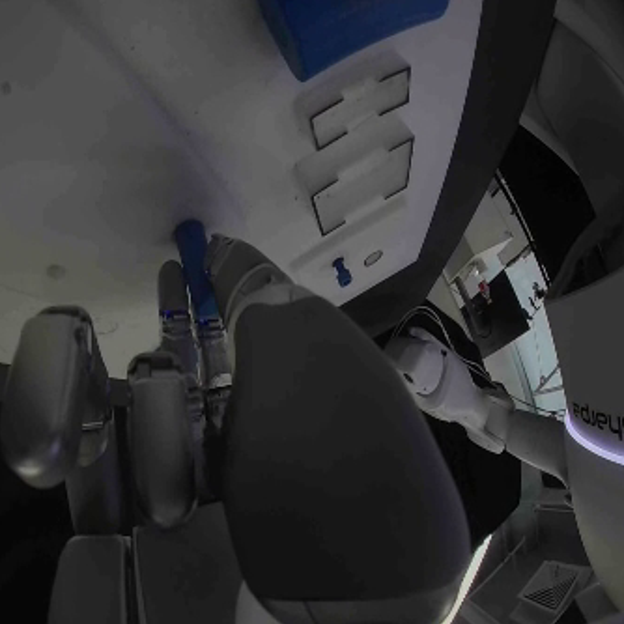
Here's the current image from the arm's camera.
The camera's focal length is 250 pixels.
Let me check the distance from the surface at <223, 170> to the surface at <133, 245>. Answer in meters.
About 0.055 m, straight-line.
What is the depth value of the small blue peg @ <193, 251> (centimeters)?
I'd say 11.3 cm.
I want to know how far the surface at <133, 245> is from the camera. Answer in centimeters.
Roughly 10.3 cm.
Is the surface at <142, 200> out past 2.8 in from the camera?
Yes
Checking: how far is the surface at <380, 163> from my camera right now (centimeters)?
Around 13.9 cm.
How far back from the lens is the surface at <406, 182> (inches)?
Roughly 6.3 in.
